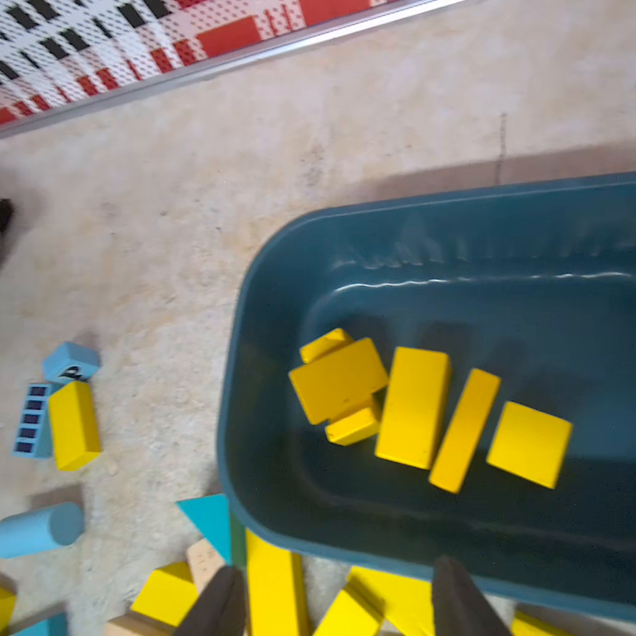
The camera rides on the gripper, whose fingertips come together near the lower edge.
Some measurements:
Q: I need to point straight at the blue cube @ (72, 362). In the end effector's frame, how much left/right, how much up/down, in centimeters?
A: The alignment correction needed for the blue cube @ (72, 362) in gripper coordinates is 20.9 centimeters left and 5.9 centimeters down.
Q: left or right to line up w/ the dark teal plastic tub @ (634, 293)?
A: Right, that's it.
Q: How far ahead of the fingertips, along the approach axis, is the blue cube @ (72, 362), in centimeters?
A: Approximately 23.1 centimeters.
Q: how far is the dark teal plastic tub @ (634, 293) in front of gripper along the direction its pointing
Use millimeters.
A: Approximately 151 millimeters.
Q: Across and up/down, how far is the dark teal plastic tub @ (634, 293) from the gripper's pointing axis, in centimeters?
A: The gripper should go 15.9 centimeters right and 2.1 centimeters up.
